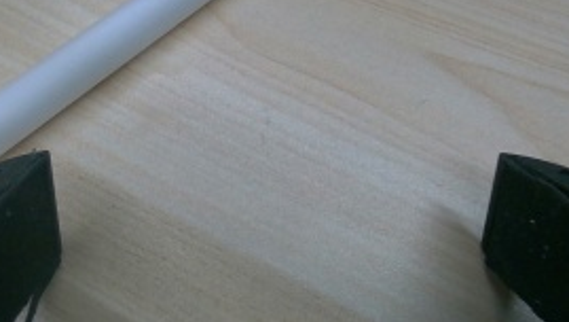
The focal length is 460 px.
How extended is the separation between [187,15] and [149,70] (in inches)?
0.76

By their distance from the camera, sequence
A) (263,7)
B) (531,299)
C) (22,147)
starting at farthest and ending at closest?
(263,7) > (22,147) > (531,299)

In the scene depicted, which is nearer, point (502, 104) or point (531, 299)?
point (531, 299)

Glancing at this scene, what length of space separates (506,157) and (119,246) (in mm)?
76

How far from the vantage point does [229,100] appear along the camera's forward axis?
0.371 ft

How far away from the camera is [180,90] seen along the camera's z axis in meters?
0.113

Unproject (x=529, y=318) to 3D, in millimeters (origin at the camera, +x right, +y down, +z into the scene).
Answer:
(48, 31, 99)

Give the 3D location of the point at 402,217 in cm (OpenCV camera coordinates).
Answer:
(2.6, 1.2, 10.5)

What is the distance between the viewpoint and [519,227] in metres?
0.081

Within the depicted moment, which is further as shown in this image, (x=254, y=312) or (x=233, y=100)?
(x=233, y=100)

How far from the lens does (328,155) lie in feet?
0.359

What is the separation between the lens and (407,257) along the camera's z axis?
0.102 metres

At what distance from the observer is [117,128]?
107mm

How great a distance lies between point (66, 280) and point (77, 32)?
0.216 feet

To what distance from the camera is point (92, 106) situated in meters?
0.108

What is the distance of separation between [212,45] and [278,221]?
0.166 feet

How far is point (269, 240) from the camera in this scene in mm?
100

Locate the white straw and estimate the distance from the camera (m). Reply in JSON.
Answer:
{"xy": [45, 81], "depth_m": 0.103}
